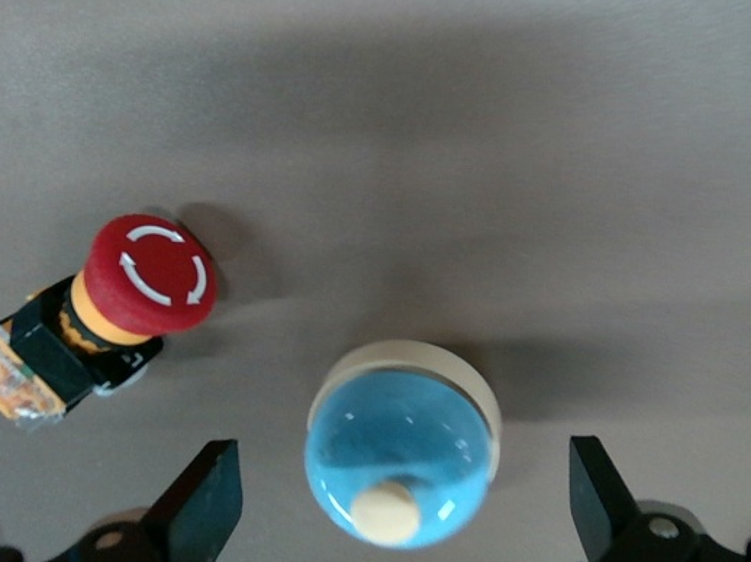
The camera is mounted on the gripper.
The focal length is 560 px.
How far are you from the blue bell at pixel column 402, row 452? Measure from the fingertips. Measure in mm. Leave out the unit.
5
